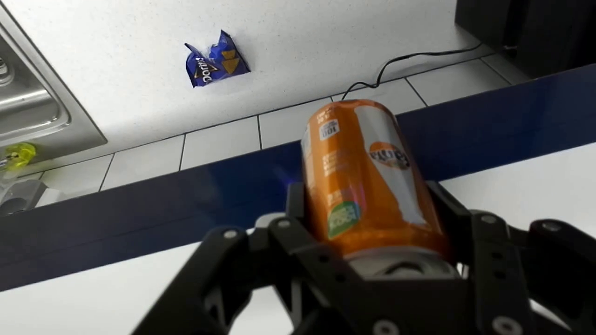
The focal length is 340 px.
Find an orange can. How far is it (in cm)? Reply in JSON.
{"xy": [371, 208], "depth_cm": 12.6}
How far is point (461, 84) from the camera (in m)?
0.843
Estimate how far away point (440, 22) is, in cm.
82.1
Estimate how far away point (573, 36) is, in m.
0.516
